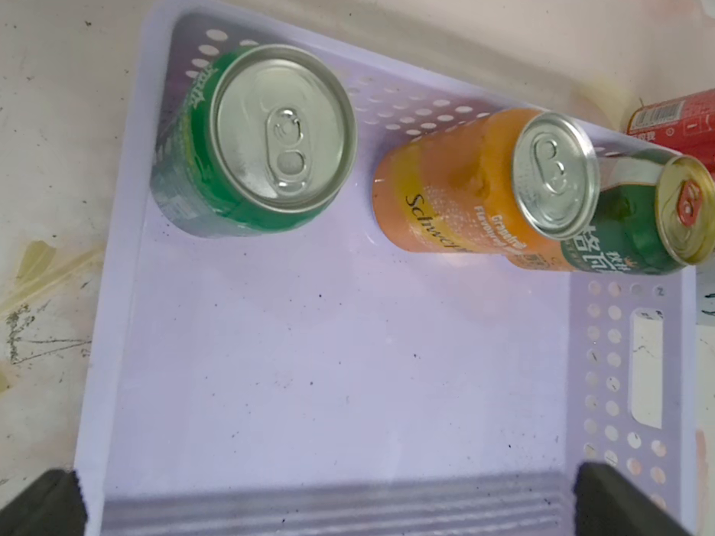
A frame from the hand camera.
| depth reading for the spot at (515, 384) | 378 mm |
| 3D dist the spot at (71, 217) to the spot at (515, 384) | 299 mm |
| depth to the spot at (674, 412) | 338 mm |
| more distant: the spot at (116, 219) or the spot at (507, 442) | the spot at (507, 442) |
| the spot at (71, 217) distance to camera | 241 mm |
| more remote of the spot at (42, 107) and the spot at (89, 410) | the spot at (42, 107) |
